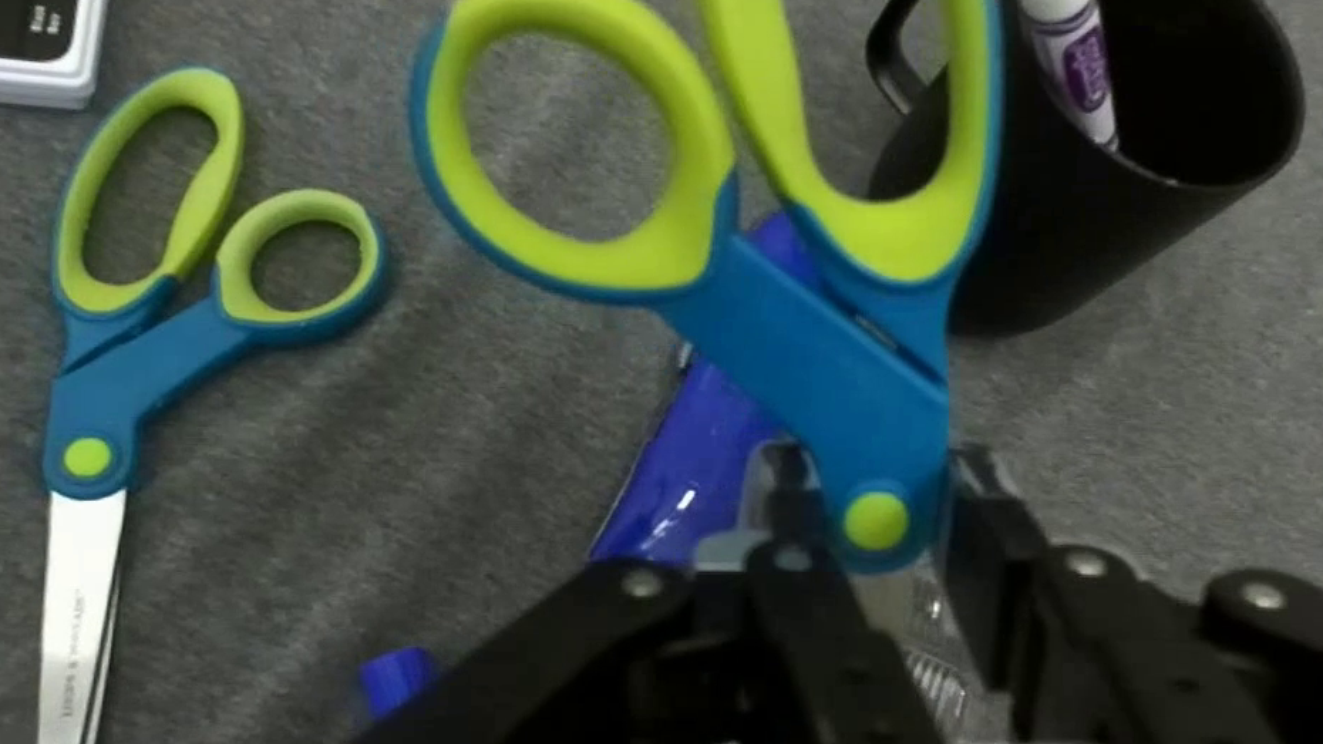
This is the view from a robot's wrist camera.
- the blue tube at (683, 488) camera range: 28 cm
